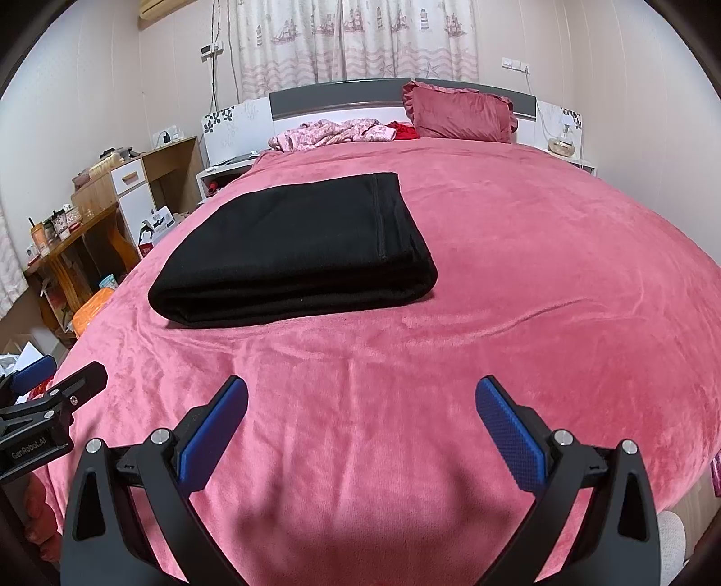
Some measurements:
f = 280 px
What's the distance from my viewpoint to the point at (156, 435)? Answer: 6.1 centimetres
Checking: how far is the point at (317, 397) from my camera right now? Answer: 19.9 centimetres
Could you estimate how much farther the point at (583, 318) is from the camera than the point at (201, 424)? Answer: 15.3 centimetres
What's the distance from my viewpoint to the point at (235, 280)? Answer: 23.3 centimetres
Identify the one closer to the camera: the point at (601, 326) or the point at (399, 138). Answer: The point at (601, 326)
